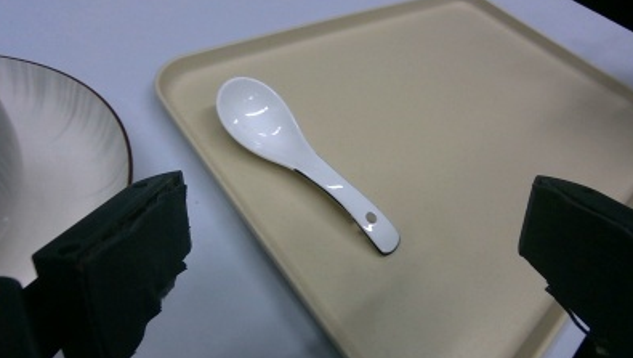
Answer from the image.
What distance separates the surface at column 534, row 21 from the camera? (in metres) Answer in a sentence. It's 0.412 metres away.
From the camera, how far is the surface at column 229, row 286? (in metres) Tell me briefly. Depth: 0.161 metres.
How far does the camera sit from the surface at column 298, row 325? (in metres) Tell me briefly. Looks like 0.156 metres.
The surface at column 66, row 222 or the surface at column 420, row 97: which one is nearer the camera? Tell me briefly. Closer: the surface at column 66, row 222
